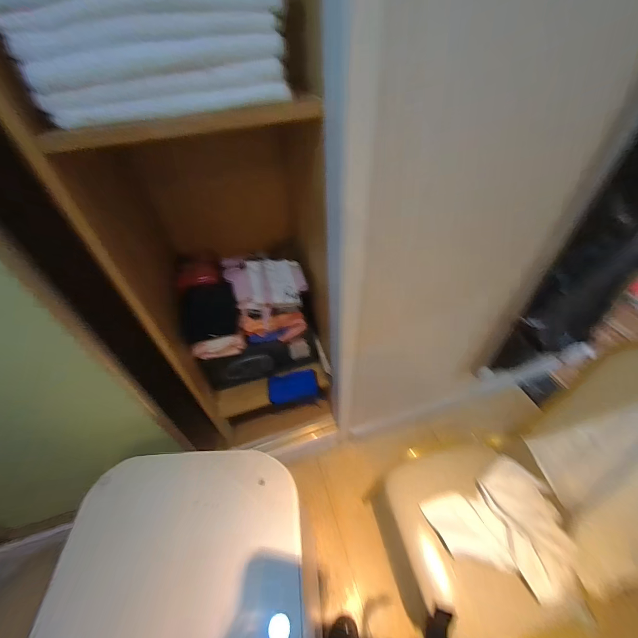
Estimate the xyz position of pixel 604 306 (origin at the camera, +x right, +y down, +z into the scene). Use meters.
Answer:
(1.067, -0.045, 1.074)

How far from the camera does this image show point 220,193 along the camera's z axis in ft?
2.622

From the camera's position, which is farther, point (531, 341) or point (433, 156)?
point (531, 341)

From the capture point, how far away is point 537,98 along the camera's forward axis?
2.266 ft

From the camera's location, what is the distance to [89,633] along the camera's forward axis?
602mm

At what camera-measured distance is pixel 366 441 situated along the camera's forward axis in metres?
1.195

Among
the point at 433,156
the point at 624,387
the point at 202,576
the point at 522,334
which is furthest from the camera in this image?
the point at 522,334

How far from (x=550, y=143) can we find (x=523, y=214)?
0.167 m

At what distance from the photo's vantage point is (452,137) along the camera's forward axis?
826 millimetres

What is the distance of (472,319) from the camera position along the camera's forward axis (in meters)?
0.938

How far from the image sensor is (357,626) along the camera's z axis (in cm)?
89.4

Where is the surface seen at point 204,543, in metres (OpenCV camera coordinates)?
(-0.284, 0.559, 0.714)

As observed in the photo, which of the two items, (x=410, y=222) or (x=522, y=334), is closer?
(x=410, y=222)

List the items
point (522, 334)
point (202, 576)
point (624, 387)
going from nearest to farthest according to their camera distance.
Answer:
point (624, 387), point (202, 576), point (522, 334)

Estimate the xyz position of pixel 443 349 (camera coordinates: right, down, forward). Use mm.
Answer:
(432, 107, 995)

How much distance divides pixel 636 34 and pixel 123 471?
4.723ft

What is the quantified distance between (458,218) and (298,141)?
1.768 ft

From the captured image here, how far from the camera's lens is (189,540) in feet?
2.337

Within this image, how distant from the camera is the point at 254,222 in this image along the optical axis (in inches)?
35.05

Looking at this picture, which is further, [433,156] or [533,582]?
[433,156]

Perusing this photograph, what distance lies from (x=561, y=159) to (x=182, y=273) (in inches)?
40.76

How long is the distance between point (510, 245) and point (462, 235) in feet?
0.446

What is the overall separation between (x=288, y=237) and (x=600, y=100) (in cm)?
80.7
